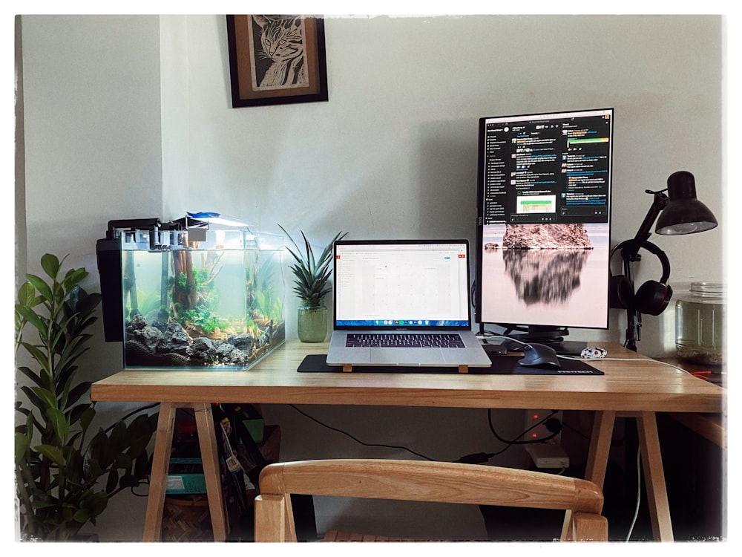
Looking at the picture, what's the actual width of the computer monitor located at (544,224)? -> 1.1 ft
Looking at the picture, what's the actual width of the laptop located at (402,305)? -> 1.1 ft
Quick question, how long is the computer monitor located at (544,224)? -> 1.9 ft
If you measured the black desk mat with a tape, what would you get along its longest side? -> 2.2 ft
